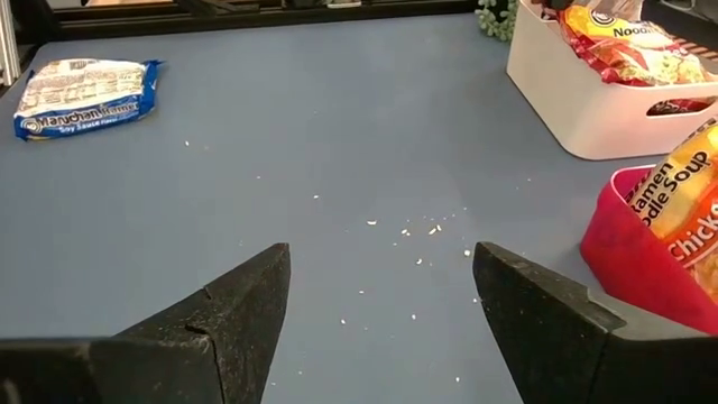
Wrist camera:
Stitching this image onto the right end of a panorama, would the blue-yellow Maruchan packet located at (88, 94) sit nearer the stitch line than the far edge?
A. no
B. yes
B
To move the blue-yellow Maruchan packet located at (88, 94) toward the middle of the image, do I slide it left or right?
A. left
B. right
B
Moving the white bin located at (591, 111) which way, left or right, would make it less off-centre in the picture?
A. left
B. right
A
